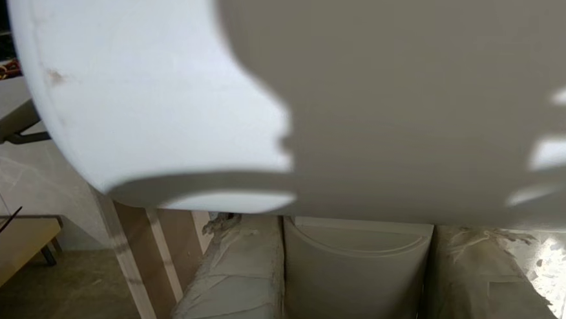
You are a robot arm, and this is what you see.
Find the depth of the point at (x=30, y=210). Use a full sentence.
In this image, the depth of the point at (x=30, y=210) is roughly 1.25 meters.

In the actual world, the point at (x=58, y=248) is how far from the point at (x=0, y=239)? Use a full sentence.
The straight-line distance between the point at (x=58, y=248) and the point at (x=0, y=239) is 0.16 meters.

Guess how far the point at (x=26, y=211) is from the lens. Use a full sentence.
Along the camera's viewing axis, the point at (x=26, y=211) is 1.26 meters out.

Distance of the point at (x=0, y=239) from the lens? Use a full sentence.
The photo places the point at (x=0, y=239) at a depth of 1.18 meters.

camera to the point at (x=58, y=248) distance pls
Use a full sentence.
The point at (x=58, y=248) is at a depth of 1.29 meters.

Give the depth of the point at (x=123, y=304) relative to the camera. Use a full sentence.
The distance between the lens and the point at (x=123, y=304) is 1.07 meters.

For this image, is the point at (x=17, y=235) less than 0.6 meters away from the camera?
nope

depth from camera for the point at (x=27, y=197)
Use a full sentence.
From the lens, the point at (x=27, y=197) is about 1.24 meters away.

